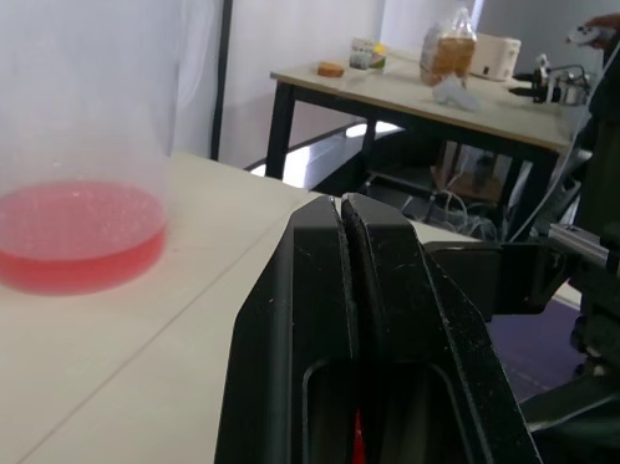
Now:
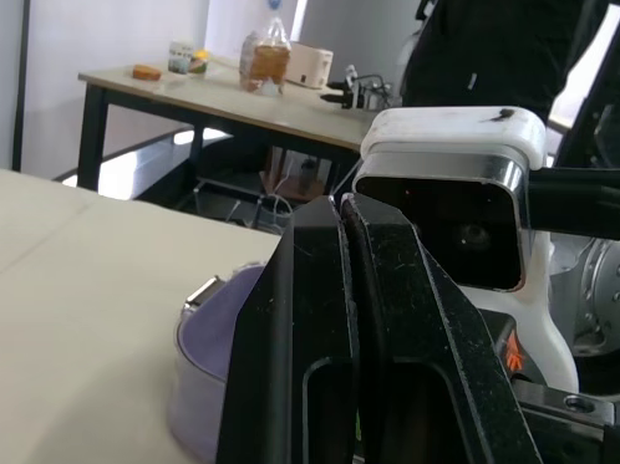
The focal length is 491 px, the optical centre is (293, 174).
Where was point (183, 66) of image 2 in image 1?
[364, 62]
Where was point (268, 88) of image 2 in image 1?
[450, 82]
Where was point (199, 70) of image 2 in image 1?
[379, 65]
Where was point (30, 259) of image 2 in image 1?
[256, 247]
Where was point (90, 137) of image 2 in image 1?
[278, 130]
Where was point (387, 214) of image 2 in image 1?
on the gripper
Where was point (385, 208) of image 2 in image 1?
on the gripper
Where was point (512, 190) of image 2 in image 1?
out of view
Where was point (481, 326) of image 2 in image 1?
on the gripper
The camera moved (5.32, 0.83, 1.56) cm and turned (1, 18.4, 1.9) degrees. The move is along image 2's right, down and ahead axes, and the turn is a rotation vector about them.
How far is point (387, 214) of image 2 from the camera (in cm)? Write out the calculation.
Match in image 1: it moves with the camera, so can't triangulate
Estimated depth ≈ 8.0 cm
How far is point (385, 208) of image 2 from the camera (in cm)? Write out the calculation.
Match in image 1: it moves with the camera, so can't triangulate
Estimated depth ≈ 8.3 cm
